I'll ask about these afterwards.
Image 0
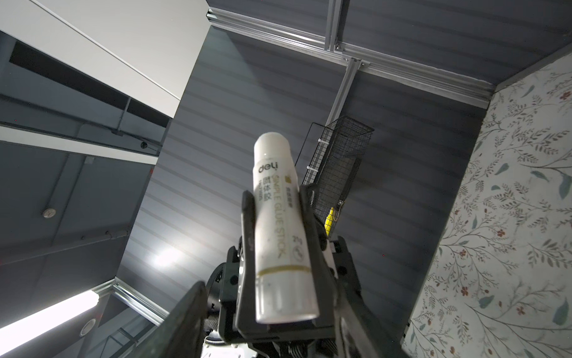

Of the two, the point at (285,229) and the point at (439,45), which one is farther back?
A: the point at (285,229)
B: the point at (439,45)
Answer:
B: the point at (439,45)
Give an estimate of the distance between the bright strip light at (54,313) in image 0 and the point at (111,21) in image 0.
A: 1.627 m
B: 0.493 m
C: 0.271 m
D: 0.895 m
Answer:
A: 1.627 m
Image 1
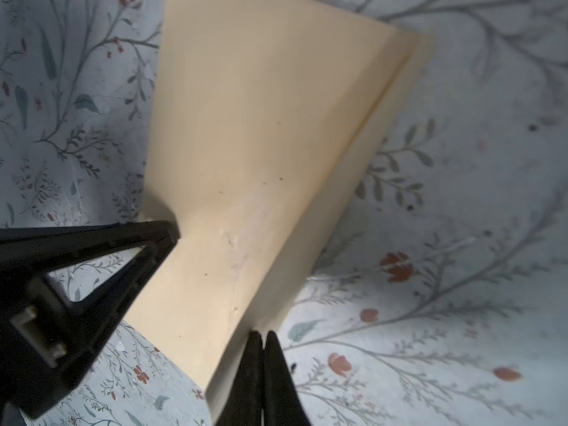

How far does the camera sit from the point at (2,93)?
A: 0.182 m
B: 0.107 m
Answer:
A: 0.182 m
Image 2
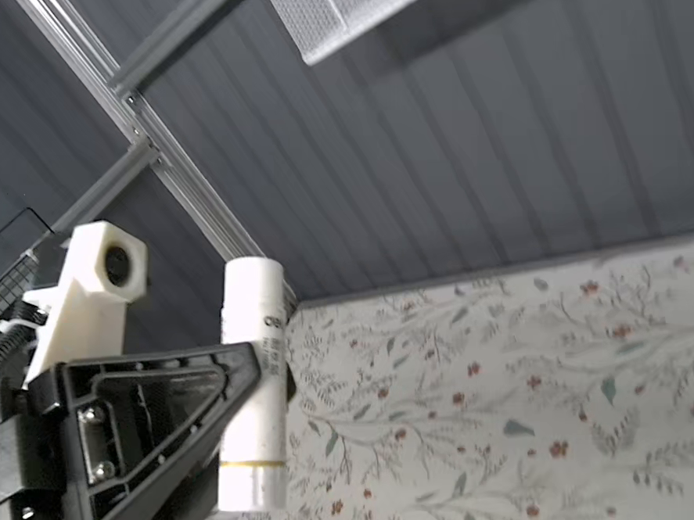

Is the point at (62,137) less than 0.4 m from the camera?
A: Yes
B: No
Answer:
B: No
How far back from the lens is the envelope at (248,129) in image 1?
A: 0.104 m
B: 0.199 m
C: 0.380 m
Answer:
A: 0.104 m
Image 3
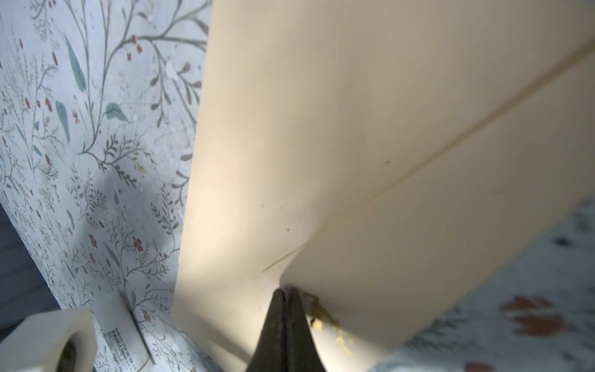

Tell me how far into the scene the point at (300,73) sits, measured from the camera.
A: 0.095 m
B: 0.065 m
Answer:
B: 0.065 m
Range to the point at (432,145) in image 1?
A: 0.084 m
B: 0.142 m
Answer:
A: 0.084 m
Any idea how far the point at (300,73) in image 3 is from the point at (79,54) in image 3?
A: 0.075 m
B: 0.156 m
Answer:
B: 0.156 m
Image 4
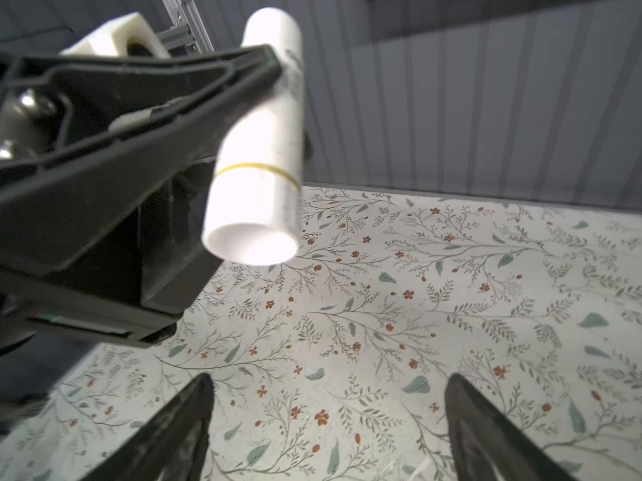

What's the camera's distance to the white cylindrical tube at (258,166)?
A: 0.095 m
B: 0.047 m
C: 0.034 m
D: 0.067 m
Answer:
D: 0.067 m
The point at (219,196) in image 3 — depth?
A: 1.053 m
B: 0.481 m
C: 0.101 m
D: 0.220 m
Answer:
C: 0.101 m
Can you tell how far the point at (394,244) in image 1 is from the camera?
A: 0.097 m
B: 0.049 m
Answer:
A: 0.097 m
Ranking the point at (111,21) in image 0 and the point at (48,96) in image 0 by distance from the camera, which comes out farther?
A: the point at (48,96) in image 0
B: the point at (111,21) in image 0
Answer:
A: the point at (48,96) in image 0
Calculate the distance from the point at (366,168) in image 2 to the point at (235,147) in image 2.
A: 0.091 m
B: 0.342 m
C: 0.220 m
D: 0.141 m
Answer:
C: 0.220 m
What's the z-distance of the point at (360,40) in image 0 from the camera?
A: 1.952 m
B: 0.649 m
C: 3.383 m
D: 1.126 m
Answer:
B: 0.649 m
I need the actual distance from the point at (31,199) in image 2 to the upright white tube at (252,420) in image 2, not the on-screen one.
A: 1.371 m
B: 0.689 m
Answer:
B: 0.689 m
